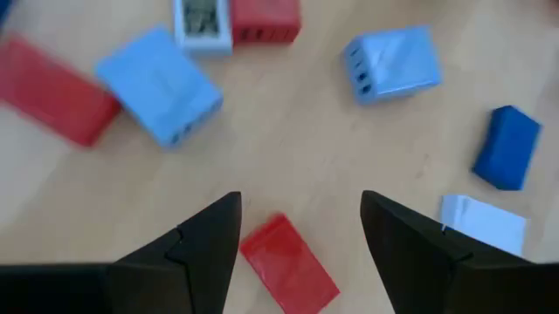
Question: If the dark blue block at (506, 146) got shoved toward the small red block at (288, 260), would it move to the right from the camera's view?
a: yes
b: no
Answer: b

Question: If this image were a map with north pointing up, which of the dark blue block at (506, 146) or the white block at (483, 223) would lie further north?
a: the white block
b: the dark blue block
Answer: b

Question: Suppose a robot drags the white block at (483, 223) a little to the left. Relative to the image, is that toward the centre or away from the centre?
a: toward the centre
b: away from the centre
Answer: a

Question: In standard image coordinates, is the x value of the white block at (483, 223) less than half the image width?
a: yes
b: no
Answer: b

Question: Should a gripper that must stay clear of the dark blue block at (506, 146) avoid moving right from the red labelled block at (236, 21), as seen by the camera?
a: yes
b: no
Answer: a

